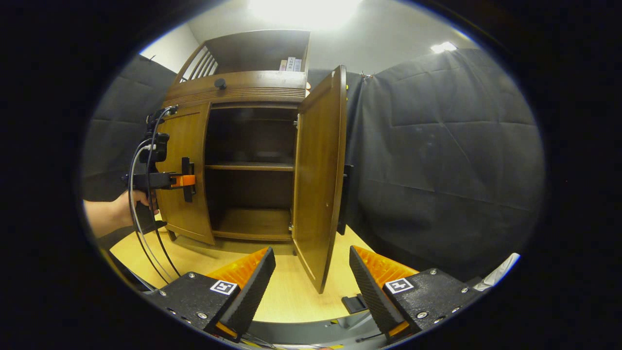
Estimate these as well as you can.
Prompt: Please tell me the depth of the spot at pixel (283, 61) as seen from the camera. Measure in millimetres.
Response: Roughly 624 millimetres

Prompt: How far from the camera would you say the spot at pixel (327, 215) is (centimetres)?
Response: Roughly 23.8 centimetres

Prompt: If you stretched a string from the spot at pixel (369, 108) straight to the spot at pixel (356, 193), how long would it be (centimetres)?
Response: Roughly 75.9 centimetres

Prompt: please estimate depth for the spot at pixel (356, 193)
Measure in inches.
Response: Roughly 43.7 inches

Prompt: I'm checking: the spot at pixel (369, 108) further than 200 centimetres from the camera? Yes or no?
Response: No

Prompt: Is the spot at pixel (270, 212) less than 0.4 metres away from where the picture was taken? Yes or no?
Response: No

